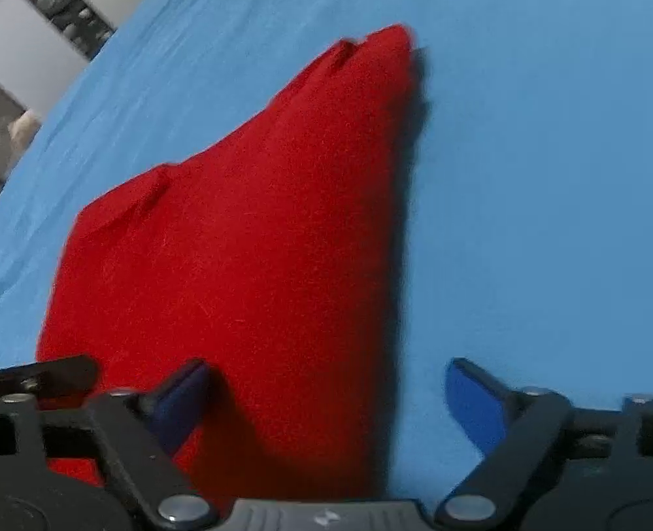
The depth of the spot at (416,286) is 15.5 cm.
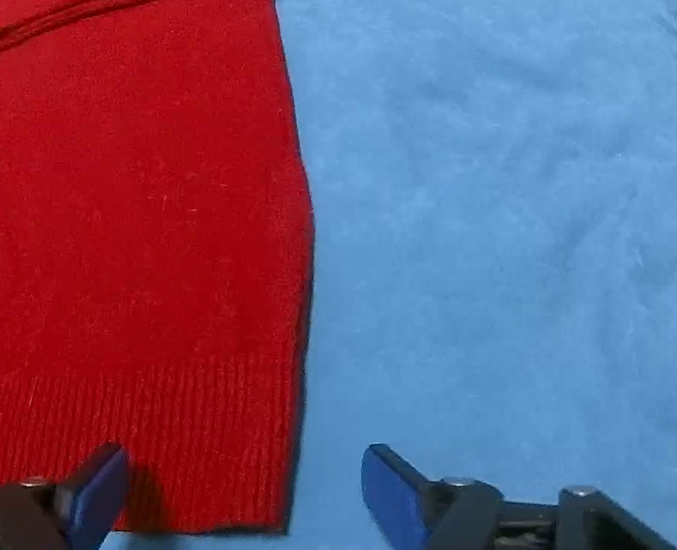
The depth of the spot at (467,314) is 18.1 cm.
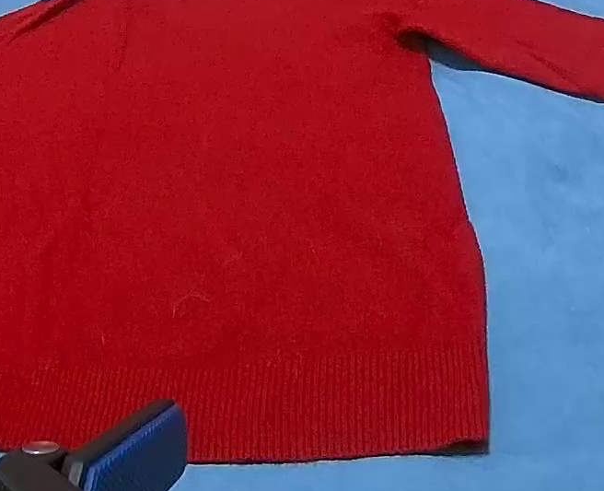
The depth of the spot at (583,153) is 41.2 cm.
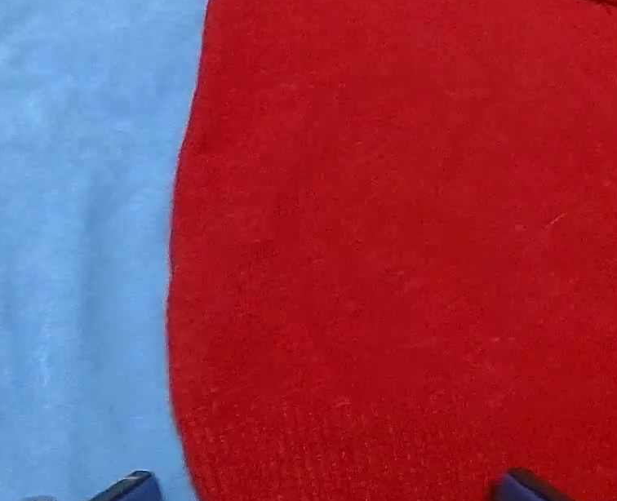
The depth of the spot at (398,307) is 17.3 cm.
